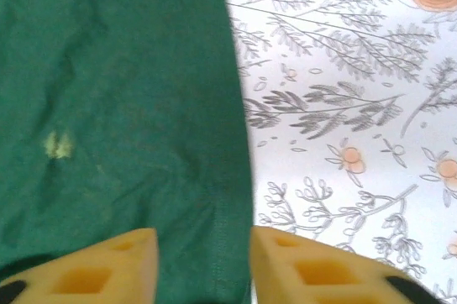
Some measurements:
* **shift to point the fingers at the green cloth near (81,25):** Left by 9.4 cm and up by 2.8 cm
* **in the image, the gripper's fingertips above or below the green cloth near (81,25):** Below
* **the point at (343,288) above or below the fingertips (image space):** Below
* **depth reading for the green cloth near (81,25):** 26.0 cm
